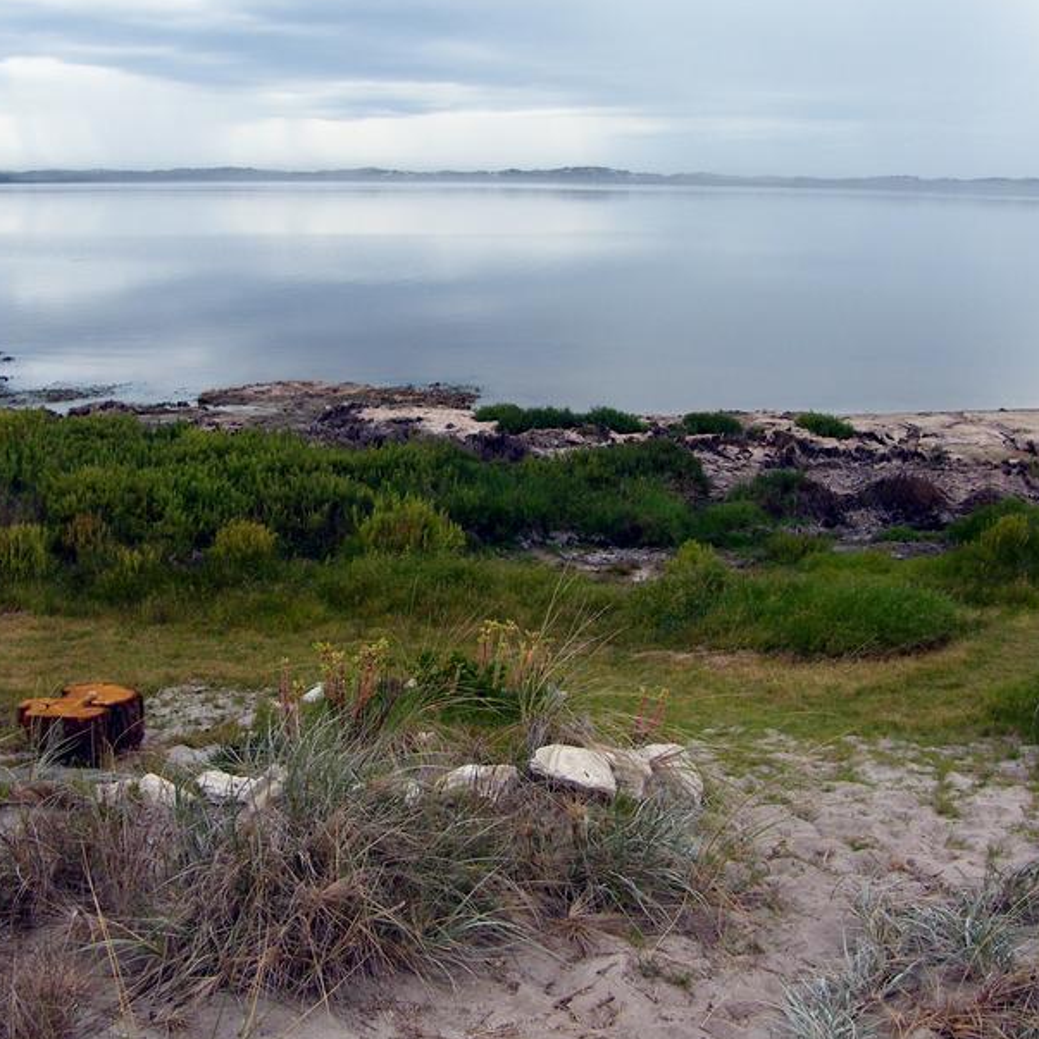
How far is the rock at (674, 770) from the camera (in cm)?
614.1
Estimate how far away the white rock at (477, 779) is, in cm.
555.7
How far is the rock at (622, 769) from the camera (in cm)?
603.9
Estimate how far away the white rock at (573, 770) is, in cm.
574.6
